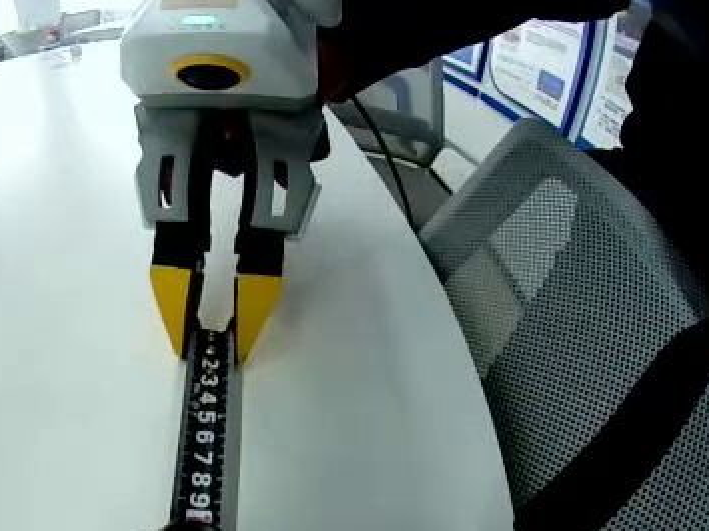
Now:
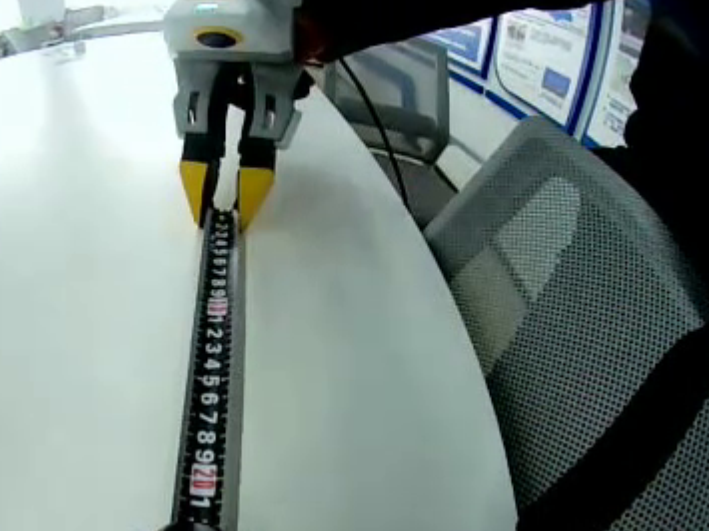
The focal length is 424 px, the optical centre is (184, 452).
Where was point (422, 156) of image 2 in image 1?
[417, 159]
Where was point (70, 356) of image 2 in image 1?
[69, 360]
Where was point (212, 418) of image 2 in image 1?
[209, 421]
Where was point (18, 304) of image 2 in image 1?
[17, 309]
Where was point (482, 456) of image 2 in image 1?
[477, 456]
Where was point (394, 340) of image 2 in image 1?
[389, 342]
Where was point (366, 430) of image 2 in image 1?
[362, 431]
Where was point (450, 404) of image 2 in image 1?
[445, 405]
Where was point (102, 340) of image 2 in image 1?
[100, 345]
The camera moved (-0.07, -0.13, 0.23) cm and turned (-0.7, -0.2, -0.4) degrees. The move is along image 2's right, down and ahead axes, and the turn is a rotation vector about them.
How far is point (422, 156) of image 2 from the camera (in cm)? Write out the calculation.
In image 1: (417, 159)
Lens distortion: too large to triangulate
Estimated depth: about 111.3 cm
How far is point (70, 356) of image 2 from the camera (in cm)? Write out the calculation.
In image 1: (69, 360)
Lens distortion: small
With the camera's turn undone = (69, 360) rotated by (0.7, 0.2, 0.4) degrees = (71, 354)
Disparity in y = 354 - 356 = -2 px, too small to triangulate
Estimated depth: about 22.9 cm
